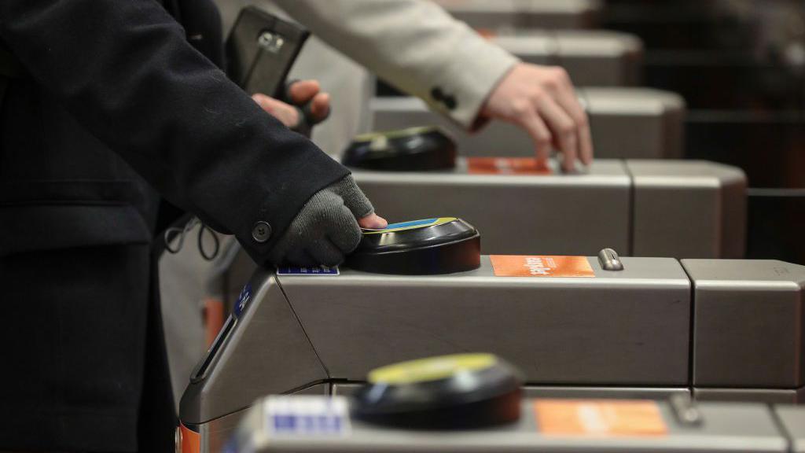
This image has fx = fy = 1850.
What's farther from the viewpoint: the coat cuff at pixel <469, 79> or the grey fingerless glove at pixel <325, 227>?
the coat cuff

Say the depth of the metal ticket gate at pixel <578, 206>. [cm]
~320.6 centimetres

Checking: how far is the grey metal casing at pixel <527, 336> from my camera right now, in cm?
~255.2 centimetres

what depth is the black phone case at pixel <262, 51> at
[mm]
~3211 millimetres

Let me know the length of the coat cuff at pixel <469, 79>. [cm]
~16.3 centimetres

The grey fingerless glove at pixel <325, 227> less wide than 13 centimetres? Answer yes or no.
yes

